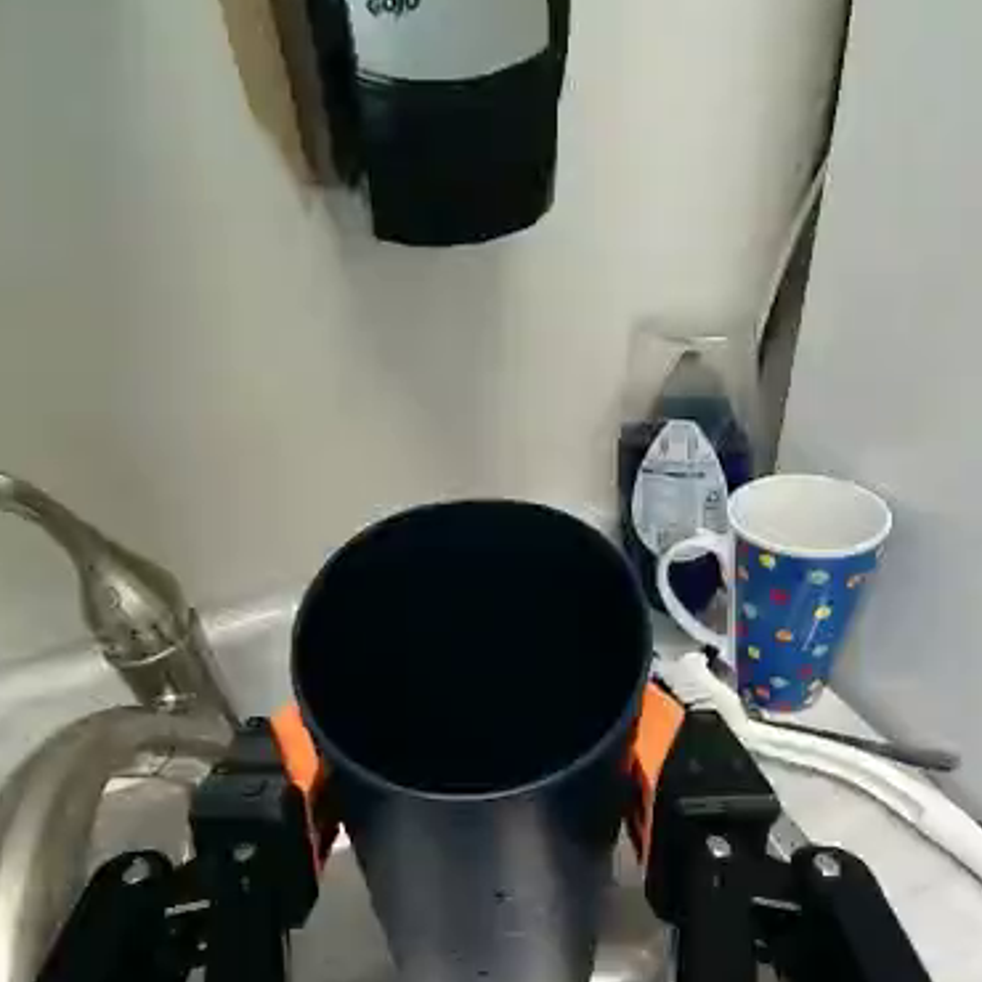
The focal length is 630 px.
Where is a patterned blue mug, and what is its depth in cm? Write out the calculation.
Location: (802, 606)
Edge pixels: (727, 502), (845, 635)
Apparent size = sqrt((845 - 727)^2 + (635 - 502)^2) = 178 px
Real size ≈ 10.6 cm
Depth = focal length * real size / apparent size = 630 * 10.6 / 178 = 37.5 cm
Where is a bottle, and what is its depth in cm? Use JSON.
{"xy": [688, 473], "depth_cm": 40.4}
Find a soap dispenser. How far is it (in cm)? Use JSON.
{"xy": [447, 70], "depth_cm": 24.1}
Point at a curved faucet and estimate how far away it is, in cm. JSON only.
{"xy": [30, 879], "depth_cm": 17.4}
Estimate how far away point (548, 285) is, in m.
0.393
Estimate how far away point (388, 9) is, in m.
0.227
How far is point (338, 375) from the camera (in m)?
0.385
